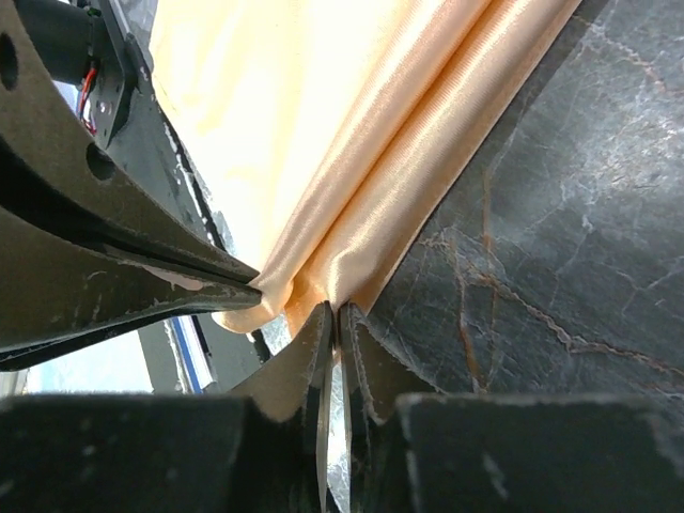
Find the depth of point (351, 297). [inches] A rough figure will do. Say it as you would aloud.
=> six inches
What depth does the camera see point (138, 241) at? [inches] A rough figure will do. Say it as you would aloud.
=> four inches
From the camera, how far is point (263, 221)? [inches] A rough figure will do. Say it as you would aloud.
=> eight inches
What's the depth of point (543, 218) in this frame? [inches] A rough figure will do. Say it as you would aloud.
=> four inches
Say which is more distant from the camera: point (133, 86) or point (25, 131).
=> point (133, 86)
